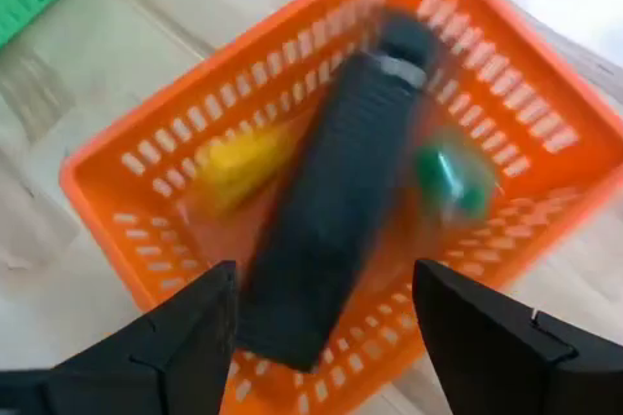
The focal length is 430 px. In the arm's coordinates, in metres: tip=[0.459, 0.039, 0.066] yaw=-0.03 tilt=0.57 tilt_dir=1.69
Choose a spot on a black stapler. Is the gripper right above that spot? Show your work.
Black stapler: at (329, 213)
Where the gripper would land: (337, 287)
Offset right in the picture: about -0.002 m
Offset up in the picture: about 0.026 m
Picture right, in the arm's axes = (cos(yaw), sin(yaw)) = (cos(-0.03), sin(-0.03)) = (1.000, -0.030)
Picture up, in the arm's axes = (-sin(yaw), cos(yaw)) = (0.030, 1.000)
Move = offset right * picture right + offset up * picture up = -0.002 * (1.000, -0.030) + 0.026 * (0.030, 1.000) = (-0.001, 0.026) m
New position = tip + move = (0.459, 0.039) + (-0.001, 0.026) = (0.458, 0.065) m
Distance to move = sqrt((-0.001)^2 + 0.026^2) = 0.026 m
Lined up (within 0.02 m)? 0.026 >= 0.02, so no
